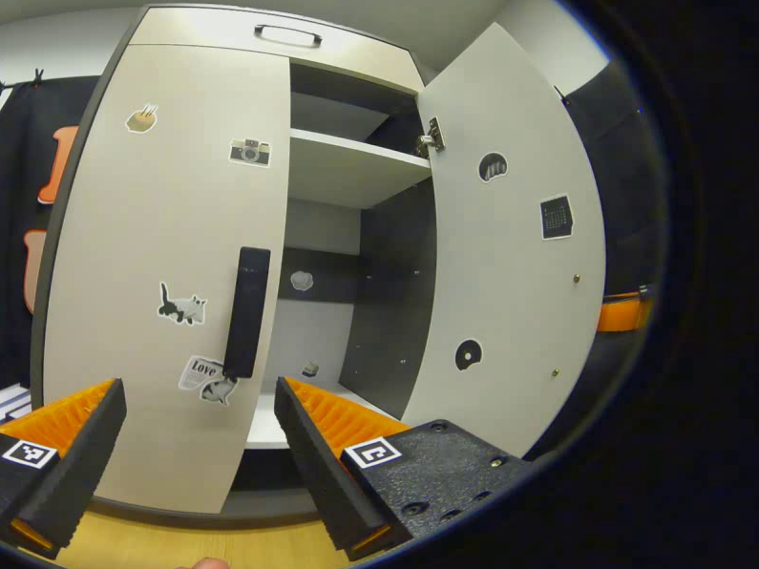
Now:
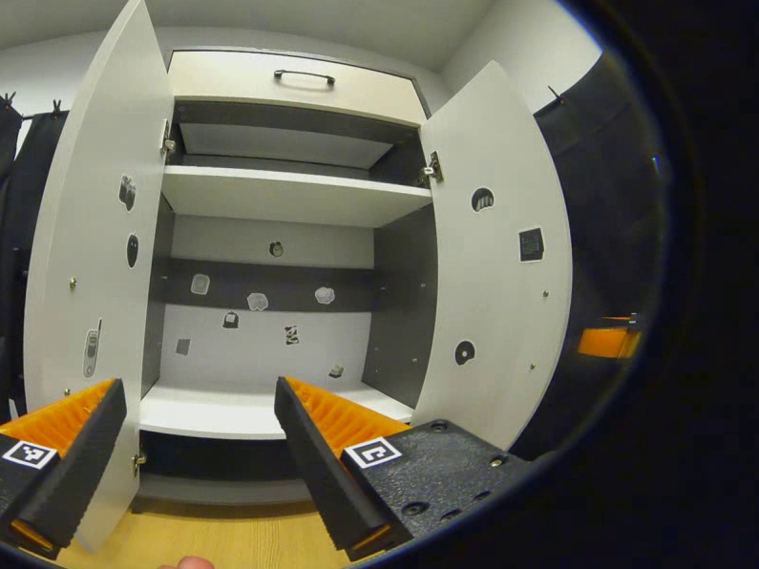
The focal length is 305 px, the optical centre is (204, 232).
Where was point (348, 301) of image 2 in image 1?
[329, 289]
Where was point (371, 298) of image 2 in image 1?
[355, 288]
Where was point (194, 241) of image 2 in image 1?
hidden
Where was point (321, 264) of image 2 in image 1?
[300, 246]
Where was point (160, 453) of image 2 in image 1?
hidden
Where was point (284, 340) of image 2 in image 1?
hidden
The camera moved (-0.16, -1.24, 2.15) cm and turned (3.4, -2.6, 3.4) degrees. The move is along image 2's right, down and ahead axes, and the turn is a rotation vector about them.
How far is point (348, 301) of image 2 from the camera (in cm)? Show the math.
In image 1: (329, 289)
Lens distortion: too large to triangulate
Estimated depth: about 66.2 cm
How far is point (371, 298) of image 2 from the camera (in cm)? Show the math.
In image 1: (355, 288)
Lens distortion: too large to triangulate
Estimated depth: about 65.4 cm
